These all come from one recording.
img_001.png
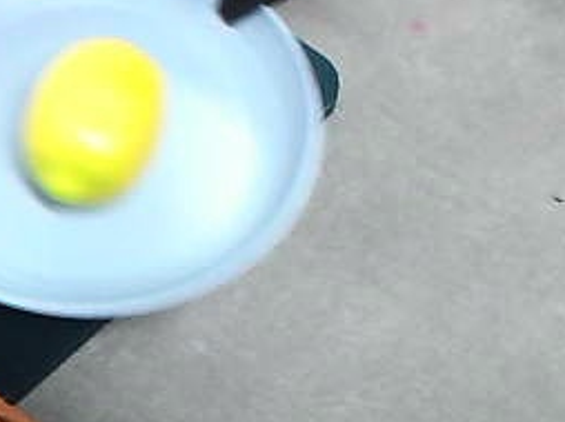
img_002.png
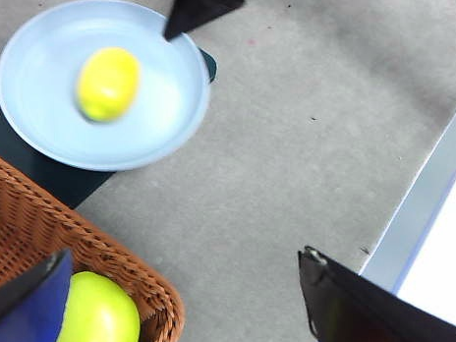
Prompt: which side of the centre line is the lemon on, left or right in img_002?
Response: left

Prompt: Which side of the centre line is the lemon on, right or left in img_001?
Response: left

